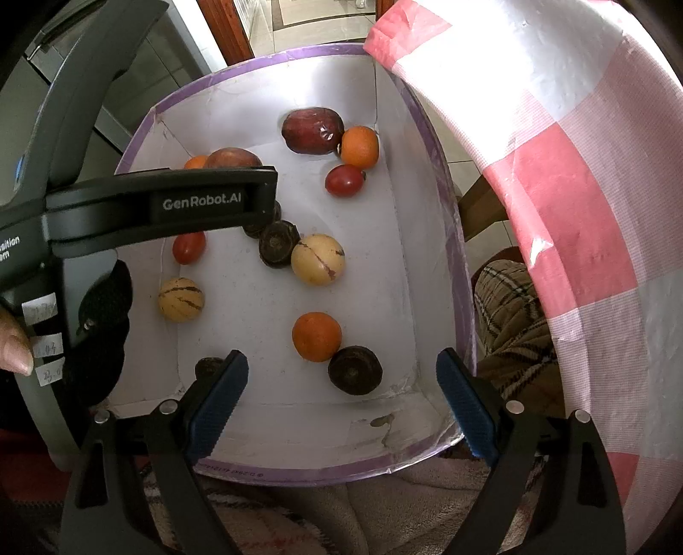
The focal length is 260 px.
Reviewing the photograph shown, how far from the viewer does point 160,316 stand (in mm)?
214

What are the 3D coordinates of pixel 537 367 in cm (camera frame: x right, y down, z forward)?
(15.2, 6.5, 15.3)

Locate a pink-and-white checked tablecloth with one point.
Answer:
(555, 171)

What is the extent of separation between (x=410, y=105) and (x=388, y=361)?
0.190 m

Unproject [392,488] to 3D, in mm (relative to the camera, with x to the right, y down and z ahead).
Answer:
(29, 115, 112)

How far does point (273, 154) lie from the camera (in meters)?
0.253

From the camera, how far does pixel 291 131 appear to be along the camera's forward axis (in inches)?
8.65

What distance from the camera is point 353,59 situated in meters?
0.167

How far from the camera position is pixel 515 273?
0.281 meters

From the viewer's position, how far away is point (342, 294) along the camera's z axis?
21.9 cm

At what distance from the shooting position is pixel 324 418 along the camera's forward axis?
0.172 m

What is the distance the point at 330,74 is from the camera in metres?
0.184

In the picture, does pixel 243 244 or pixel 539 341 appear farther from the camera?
pixel 243 244

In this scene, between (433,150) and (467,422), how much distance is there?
131 mm

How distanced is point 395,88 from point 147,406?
0.331 m

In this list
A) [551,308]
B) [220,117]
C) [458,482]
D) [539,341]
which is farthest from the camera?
[220,117]

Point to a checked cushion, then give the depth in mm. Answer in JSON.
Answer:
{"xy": [517, 325], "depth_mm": 231}

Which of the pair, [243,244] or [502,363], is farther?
[243,244]

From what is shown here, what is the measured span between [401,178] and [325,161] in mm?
91
